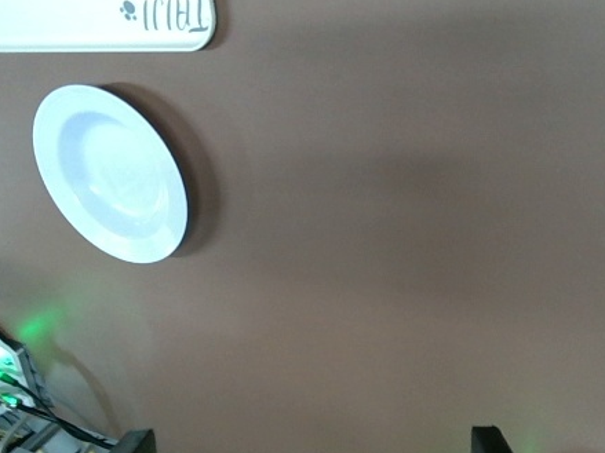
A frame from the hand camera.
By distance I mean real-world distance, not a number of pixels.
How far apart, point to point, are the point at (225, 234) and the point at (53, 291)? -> 39.4 centimetres
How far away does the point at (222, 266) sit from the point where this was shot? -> 66.3 centimetres
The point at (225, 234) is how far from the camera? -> 63.7 centimetres
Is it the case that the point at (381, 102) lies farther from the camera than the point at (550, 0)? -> yes
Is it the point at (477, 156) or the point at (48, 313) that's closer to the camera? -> the point at (477, 156)
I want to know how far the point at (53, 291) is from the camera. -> 87.2 centimetres
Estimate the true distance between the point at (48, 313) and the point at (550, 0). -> 85.7 centimetres
